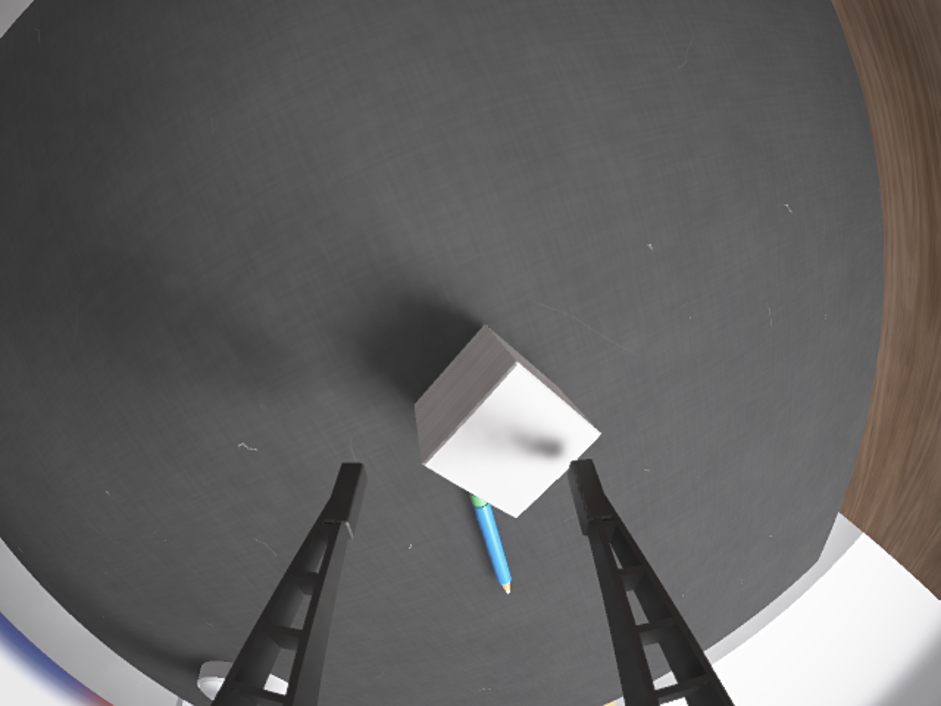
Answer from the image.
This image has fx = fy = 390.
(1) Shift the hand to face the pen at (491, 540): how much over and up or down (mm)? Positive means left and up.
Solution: (-12, -79)
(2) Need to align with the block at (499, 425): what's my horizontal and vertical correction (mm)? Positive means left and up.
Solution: (-10, 16)
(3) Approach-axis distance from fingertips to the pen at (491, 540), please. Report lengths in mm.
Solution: 28
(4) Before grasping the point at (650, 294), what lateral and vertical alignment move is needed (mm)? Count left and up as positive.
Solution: (-84, 38)
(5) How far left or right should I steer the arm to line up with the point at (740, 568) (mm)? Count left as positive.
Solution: -272
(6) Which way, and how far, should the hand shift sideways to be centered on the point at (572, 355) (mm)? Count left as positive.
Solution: -46
